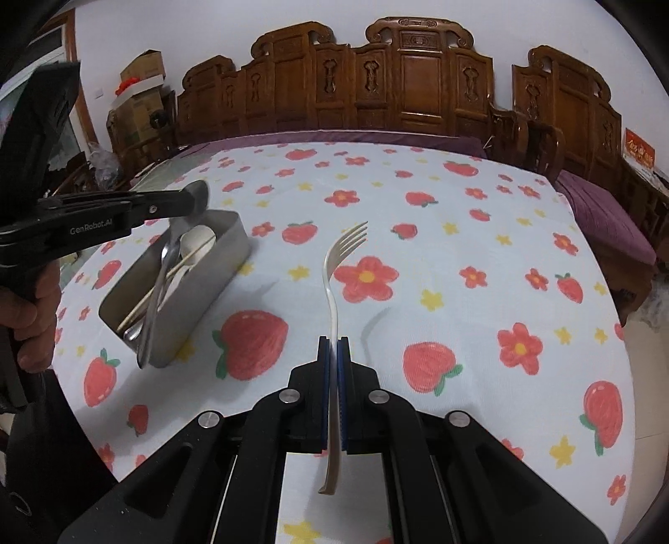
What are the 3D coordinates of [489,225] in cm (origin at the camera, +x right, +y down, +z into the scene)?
(23.2, -8.4, 32.4)

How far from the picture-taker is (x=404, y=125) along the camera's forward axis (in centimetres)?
103.2

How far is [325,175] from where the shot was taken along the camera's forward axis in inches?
18.66

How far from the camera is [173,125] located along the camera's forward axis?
1458 millimetres

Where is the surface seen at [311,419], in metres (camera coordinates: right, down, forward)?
(-0.007, 0.044, 0.073)

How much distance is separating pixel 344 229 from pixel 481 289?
7.57 inches

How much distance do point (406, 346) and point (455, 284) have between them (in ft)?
0.313

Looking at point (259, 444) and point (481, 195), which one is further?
point (481, 195)

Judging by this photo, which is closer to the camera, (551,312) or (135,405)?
(135,405)

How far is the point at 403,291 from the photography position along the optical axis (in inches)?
10.22

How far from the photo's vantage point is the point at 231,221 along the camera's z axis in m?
0.319

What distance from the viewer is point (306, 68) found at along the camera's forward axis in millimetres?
1021

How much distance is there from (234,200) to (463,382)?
1.527ft

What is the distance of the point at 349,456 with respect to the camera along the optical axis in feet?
0.518

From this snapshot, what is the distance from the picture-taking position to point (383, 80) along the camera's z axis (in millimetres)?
943

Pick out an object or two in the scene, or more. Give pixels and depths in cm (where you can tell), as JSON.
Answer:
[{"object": "metal fork", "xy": [329, 265]}, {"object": "white cloth", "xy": [460, 234], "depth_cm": 31.4}, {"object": "metal utensil tin", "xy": [208, 285], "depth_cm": 26.3}, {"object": "knife", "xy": [161, 288]}, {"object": "pale spoon", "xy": [196, 242], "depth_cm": 31.8}]

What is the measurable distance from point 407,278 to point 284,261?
147 mm

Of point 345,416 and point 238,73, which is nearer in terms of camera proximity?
point 345,416
